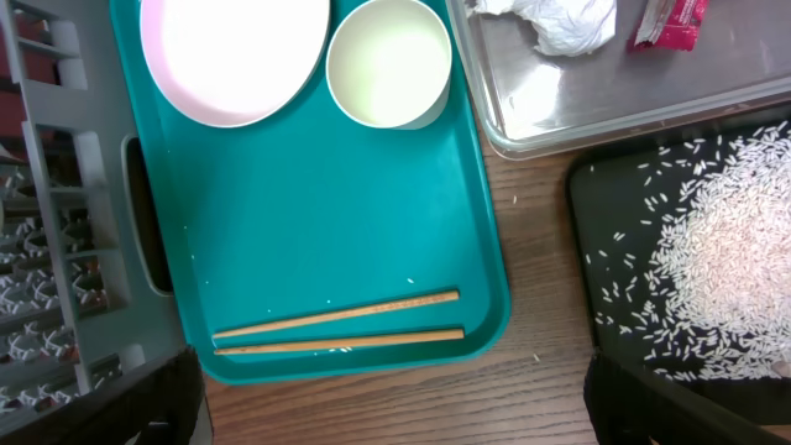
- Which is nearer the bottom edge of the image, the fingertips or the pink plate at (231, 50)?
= the fingertips
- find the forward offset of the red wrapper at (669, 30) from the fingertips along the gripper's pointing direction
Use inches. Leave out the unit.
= 7.2
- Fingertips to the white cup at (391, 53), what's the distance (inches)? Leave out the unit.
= 7.8
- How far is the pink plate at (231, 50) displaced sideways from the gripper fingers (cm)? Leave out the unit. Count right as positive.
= -14.5
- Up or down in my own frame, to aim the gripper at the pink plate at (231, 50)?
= up
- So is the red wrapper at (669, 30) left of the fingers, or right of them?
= right
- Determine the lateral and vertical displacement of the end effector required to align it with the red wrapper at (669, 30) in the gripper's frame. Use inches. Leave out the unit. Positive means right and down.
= 6.2, -3.0
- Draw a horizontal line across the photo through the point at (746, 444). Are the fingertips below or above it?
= above
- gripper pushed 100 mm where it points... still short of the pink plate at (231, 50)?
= yep
